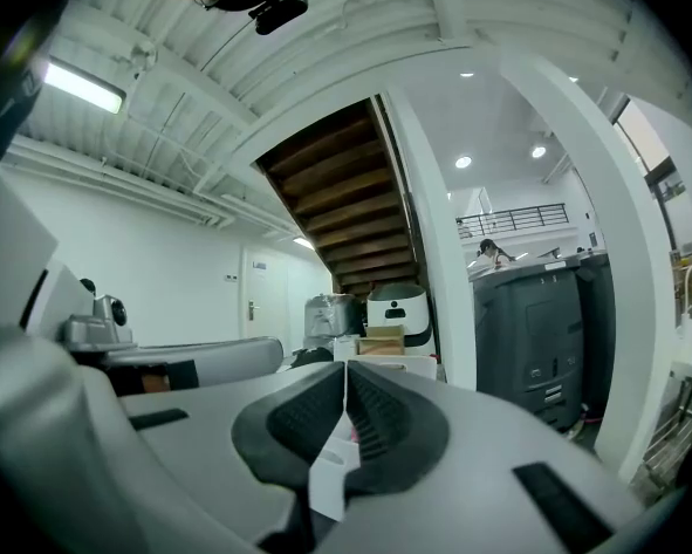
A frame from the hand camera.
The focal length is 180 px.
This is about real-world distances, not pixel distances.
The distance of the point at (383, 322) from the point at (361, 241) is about 1.2 meters.
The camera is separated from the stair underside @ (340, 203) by 1.9 meters.
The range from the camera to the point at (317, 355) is 1.4 meters.
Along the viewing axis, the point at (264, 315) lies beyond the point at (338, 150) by 1.5 meters.
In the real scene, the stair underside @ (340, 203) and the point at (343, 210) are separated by 0.1 meters, point to point.
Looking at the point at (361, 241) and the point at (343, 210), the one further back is the point at (361, 241).
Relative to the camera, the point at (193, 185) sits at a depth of 1.6 meters.
